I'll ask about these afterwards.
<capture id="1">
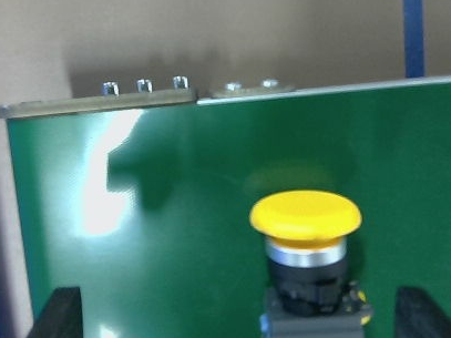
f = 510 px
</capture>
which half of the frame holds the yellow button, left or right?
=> Right.
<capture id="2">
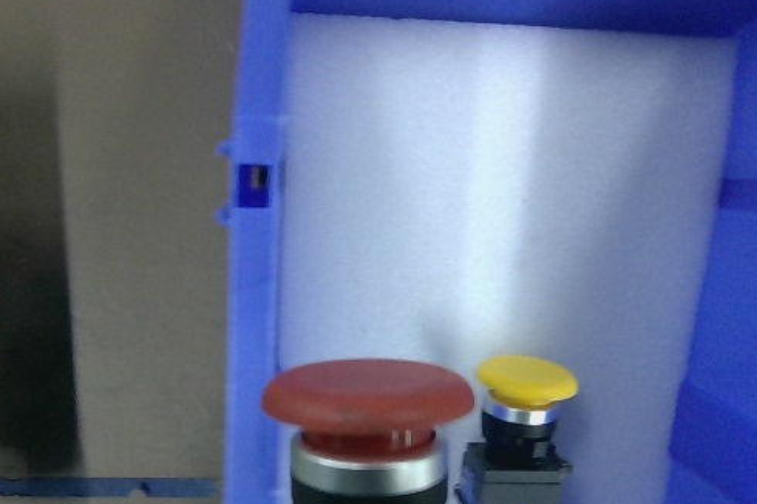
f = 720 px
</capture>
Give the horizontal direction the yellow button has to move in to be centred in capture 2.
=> Left.
